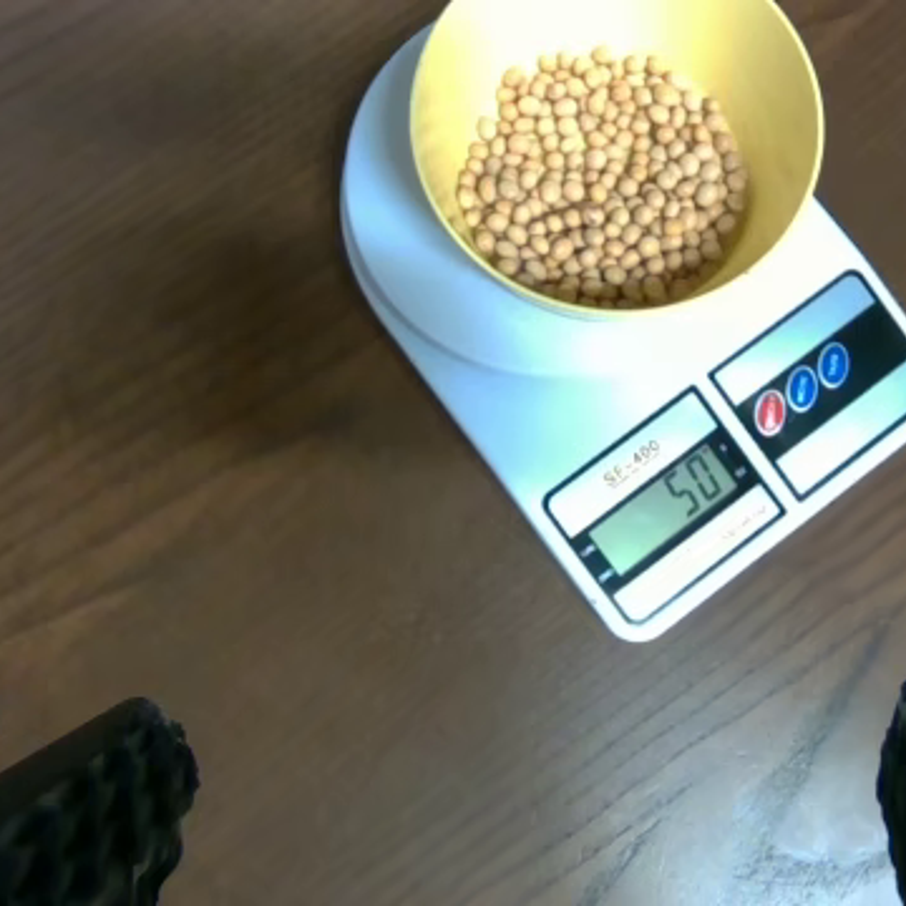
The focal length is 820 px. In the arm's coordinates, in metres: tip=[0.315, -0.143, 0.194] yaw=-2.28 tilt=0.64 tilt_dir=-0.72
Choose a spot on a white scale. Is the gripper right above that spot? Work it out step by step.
White scale: at (673, 429)
Where the gripper would land: (528, 650)
Offset right in the image ≈ 0.049 m
Offset up in the image ≈ 0.076 m
Image right, in the arm's axes = (cos(yaw), sin(yaw)) = (cos(-2.28), sin(-2.28)) = (-0.651, -0.759)
Image up, in the arm's axes = (-sin(yaw), cos(yaw)) = (0.759, -0.651)
Move = offset right × image right + offset up × image up = 0.049 × (-0.651, -0.759) + 0.076 × (0.759, -0.651) = (0.026, -0.087) m
Goal = tip + move = (0.315, -0.143) + (0.026, -0.087) = (0.341, -0.230) m
Distance to move = √(0.026² + (-0.087)²) = 0.091 m
Lined up (within 0.02 m)? 0.091 ≥ 0.02, so no
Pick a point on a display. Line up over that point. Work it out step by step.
Display: at (678, 499)
Where the gripper would land: (528, 650)
Offset right in the image ≈ 0.051 m
Offset up in the image ≈ 0.053 m
Image right, in the arm's axes = (cos(yaw), sin(yaw)) = (cos(-2.28), sin(-2.28)) = (-0.651, -0.759)
Image up, in the arm's axes = (-sin(yaw), cos(yaw)) = (0.759, -0.651)
Move = offset right × image right + offset up × image up = 0.051 × (-0.651, -0.759) + 0.053 × (0.759, -0.651) = (0.007, -0.073) m
Goal = tip + move = (0.315, -0.143) + (0.007, -0.073) = (0.322, -0.216) m
Distance to move = √(0.007² + (-0.073)²) = 0.073 m
Lined up before moving (within 0.02 m)? 0.073 ≥ 0.02, so no
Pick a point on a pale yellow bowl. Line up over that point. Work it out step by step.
Pale yellow bowl: at (723, 41)
Where the gripper would land: (528, 650)
Offset right in the image ≈ 0.059 m
Offset up in the image ≈ 0.192 m
Image right, in the arm's axes = (cos(yaw), sin(yaw)) = (cos(-2.28), sin(-2.28)) = (-0.651, -0.759)
Image up, in the arm's axes = (-sin(yaw), cos(yaw)) = (0.759, -0.651)
Move = offset right × image right + offset up × image up = 0.059 × (-0.651, -0.759) + 0.192 × (0.759, -0.651) = (0.107, -0.170) m
Goal = tip + move = (0.315, -0.143) + (0.107, -0.170) = (0.422, -0.313) m
Distance to move = √(0.107² + (-0.170)²) = 0.201 m
Lined up before moving (within 0.02 m)? 0.201 ≥ 0.02, so no
